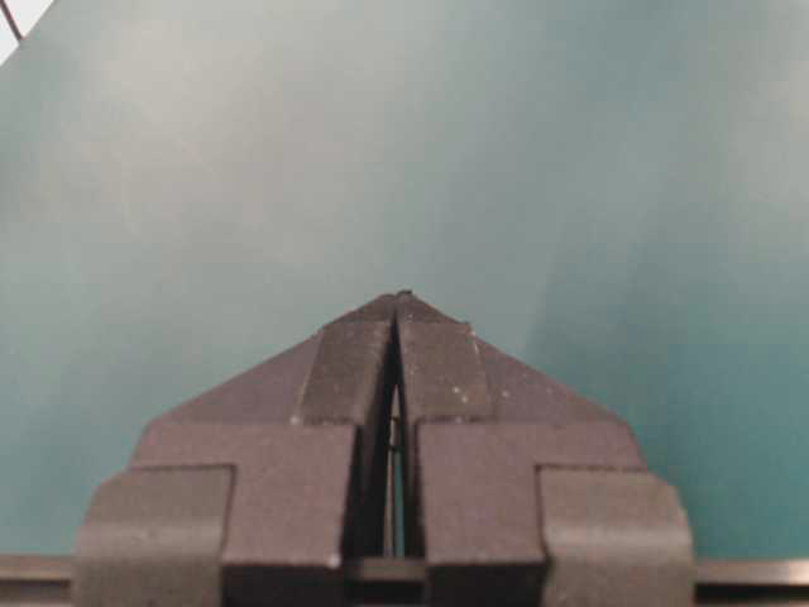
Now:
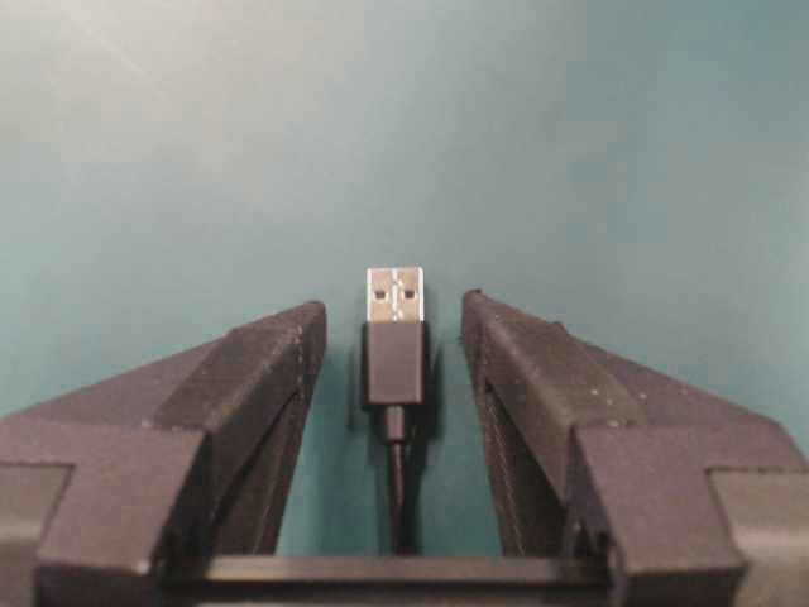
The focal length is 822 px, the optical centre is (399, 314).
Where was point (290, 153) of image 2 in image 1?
[325, 222]
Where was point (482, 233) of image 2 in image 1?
[476, 292]
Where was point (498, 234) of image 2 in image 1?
[489, 294]
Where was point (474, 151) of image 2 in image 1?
[473, 230]
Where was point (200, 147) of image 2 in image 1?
[252, 213]
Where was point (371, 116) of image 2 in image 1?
[391, 198]
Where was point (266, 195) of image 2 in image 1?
[304, 253]
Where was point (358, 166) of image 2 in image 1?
[379, 235]
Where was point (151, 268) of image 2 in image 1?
[206, 305]
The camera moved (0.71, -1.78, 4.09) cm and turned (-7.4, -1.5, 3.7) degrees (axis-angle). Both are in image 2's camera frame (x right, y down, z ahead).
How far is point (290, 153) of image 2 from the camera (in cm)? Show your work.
Match in image 1: (325, 222)
Lens distortion: small
Without the rotation = (325, 222) rotated by (7.4, 1.5, -3.7) degrees = (336, 117)
Disparity in x = 336 - 290 = 46 px
Pixels from centre = 336 - 399 = -63 px
Depth = (focal length × move right - pixels from centre × move ahead) / disparity = (822 × 0.71 - (-63) × 4.09) / 46 = (583.62 - (-257.67)) / 46 = 841.29 / 46 = 18.3 cm
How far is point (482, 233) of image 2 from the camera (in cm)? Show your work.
Match in image 1: (476, 292)
Lens distortion: small
Without the rotation = (476, 292) rotated by (7.4, 1.5, -3.7) degrees = (494, 179)
Disparity in y = 179 - 233 = -54 px
Pixels from centre = 179 - 314 = -135 px
Depth = (focal length × move down - pixels from centre × move ahead) / disparity = (822 × (-1.78) - (-135) × 4.09) / (-54) = (-1463.16 - (-552.15)) / (-54) = -911.01 / (-54) = 16.9 cm
